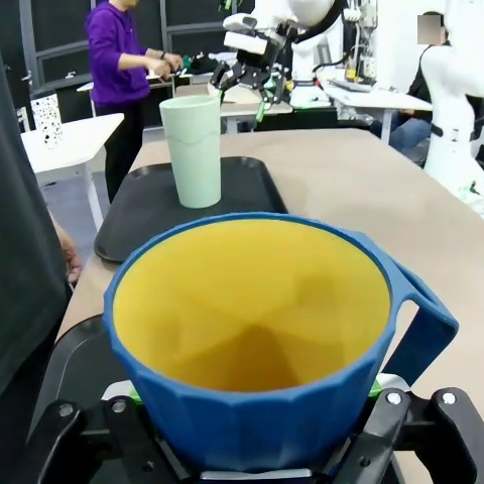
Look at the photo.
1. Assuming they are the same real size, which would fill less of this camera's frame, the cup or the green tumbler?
The green tumbler
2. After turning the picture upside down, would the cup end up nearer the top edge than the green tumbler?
Yes
